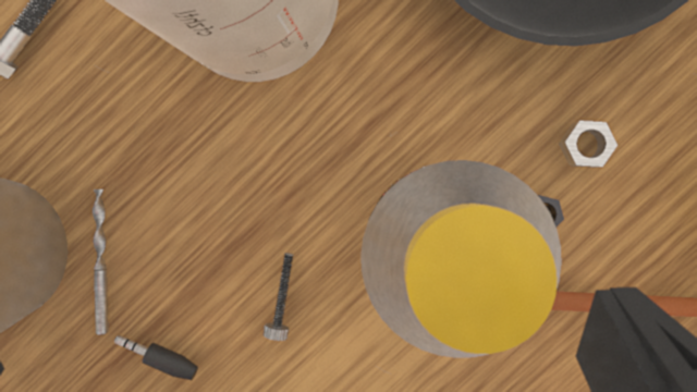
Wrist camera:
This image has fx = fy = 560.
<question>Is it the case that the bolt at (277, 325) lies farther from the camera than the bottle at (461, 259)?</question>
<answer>yes</answer>
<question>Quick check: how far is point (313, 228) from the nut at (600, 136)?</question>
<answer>11.3 cm</answer>
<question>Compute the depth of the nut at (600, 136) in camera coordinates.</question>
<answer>20.8 cm</answer>
